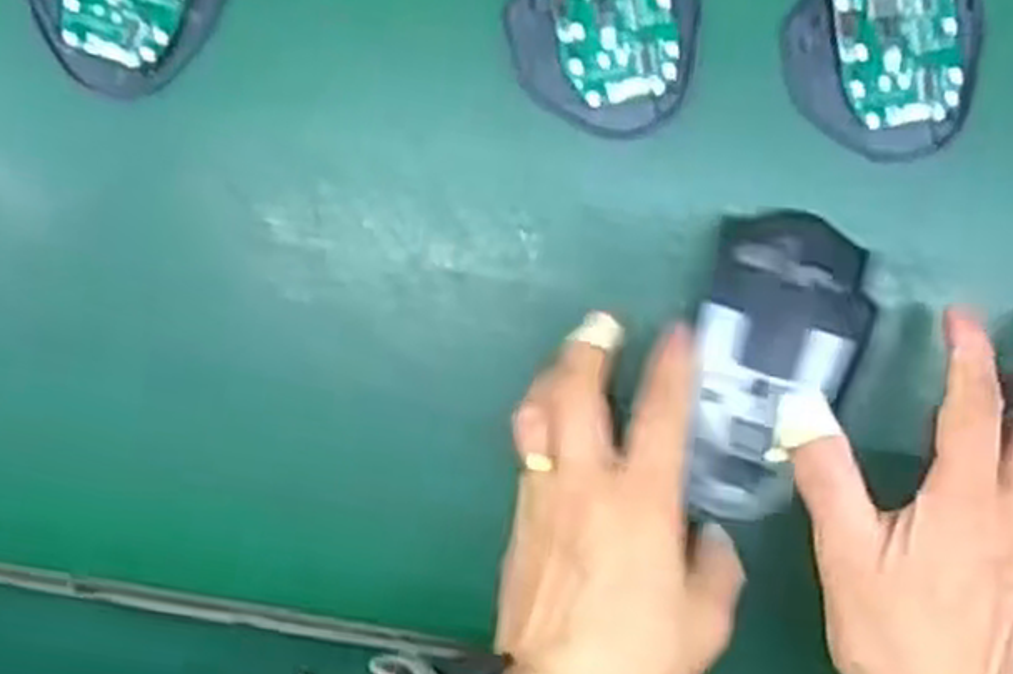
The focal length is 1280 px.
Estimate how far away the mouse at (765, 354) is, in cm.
47.8
